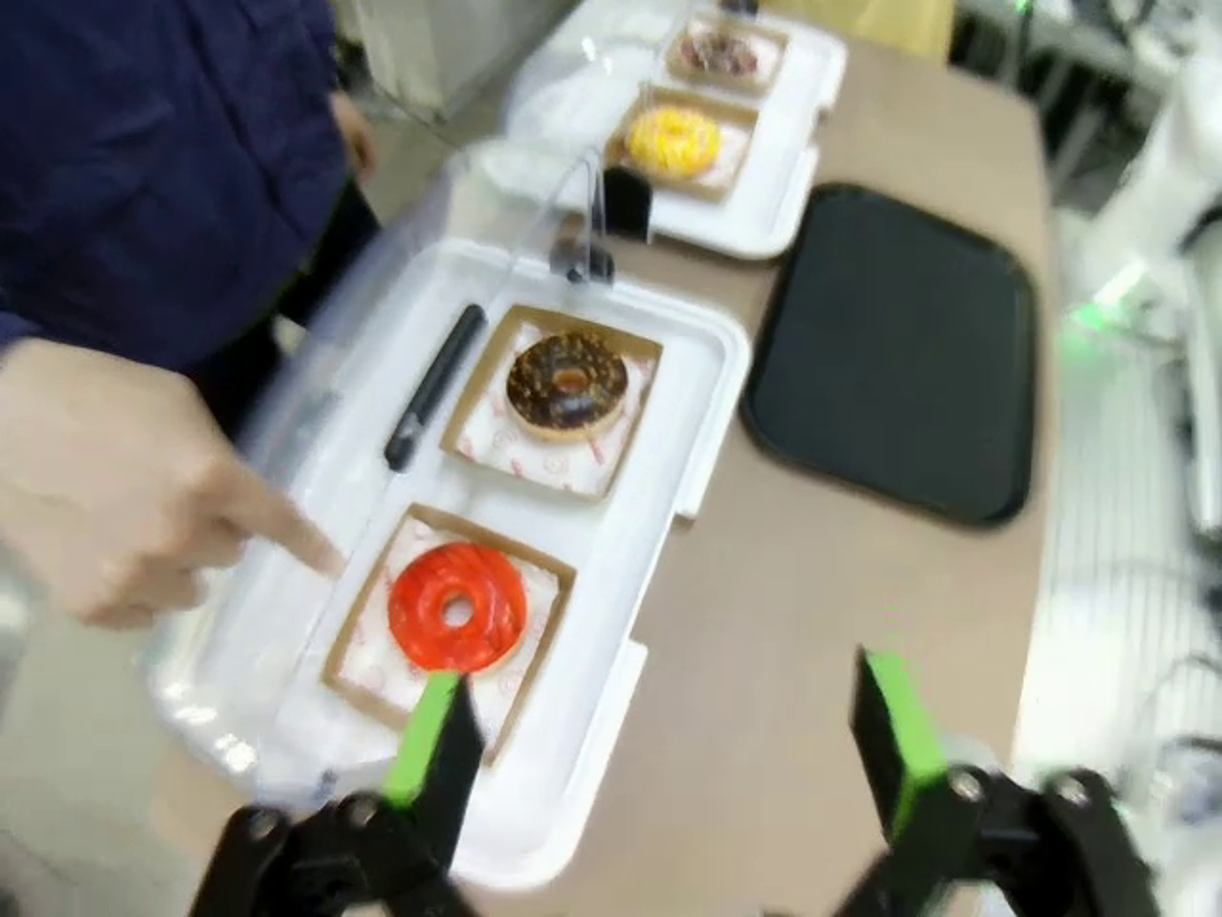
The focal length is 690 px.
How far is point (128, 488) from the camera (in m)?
0.190
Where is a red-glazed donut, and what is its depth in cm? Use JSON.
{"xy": [468, 572], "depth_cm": 44.4}
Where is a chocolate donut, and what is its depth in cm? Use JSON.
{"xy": [566, 386], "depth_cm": 51.8}
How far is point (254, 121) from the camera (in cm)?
47.4
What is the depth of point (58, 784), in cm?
109.4
